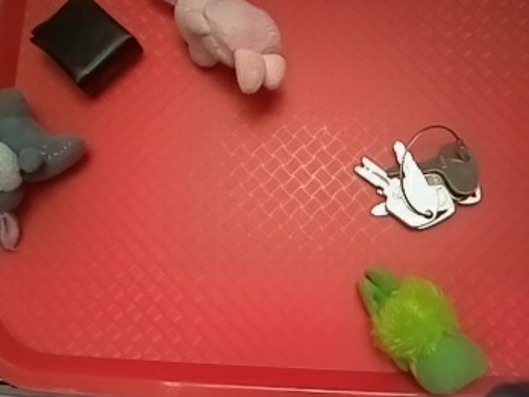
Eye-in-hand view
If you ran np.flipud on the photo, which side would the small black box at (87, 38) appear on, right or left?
left

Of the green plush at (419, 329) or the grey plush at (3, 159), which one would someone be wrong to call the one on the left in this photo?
the green plush

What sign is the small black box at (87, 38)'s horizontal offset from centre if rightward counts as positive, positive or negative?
negative

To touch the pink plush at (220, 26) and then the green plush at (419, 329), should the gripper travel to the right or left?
right

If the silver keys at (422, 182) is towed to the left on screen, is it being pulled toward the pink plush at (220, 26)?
yes

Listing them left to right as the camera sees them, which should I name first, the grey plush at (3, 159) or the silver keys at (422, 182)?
the grey plush

